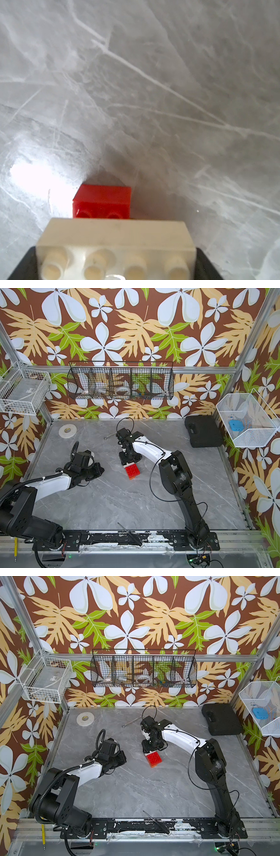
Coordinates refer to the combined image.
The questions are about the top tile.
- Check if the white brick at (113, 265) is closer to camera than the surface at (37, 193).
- Yes
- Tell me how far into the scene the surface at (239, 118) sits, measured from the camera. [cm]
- 12.6 centimeters, roughly.
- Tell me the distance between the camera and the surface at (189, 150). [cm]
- Looks like 13.0 centimeters.
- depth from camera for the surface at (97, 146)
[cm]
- Close to 12.8 centimeters.
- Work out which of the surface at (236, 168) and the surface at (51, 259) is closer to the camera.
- The surface at (51, 259), by the look of it.
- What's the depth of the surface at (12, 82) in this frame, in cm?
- Somewhere near 11.8 centimeters.
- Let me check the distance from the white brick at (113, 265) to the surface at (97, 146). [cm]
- ~6.3 centimeters
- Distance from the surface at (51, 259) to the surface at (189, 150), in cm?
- The distance is about 8.8 centimeters.
